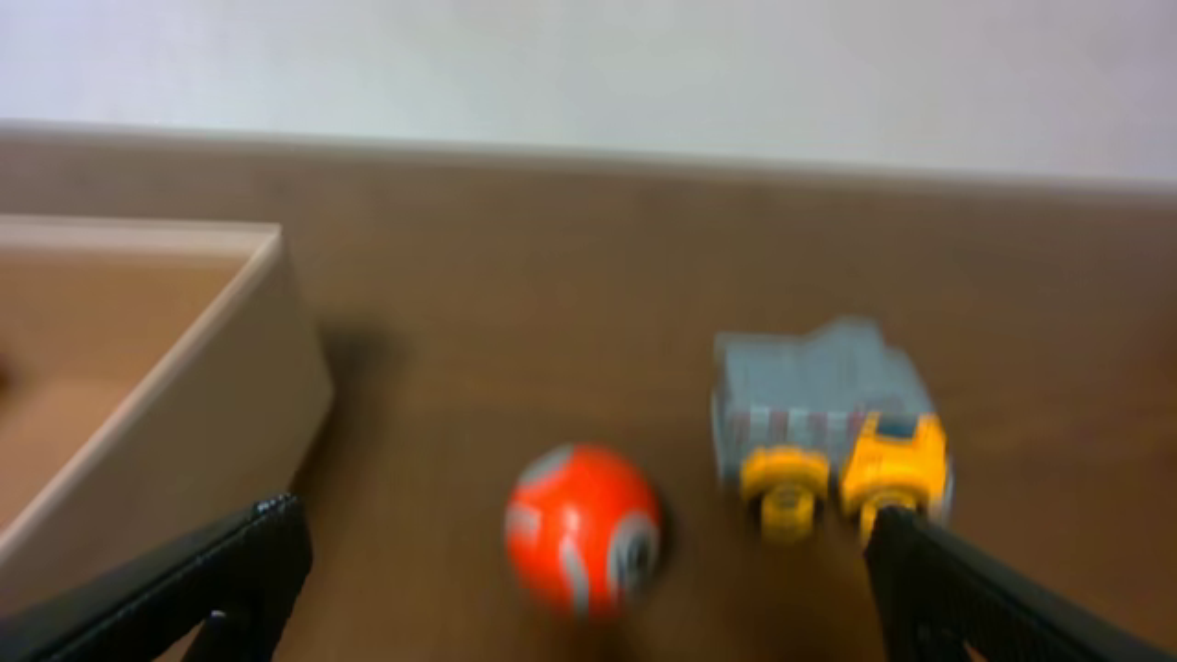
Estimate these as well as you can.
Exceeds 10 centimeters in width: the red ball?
Nope.
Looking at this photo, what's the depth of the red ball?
Approx. 20.5 centimeters.
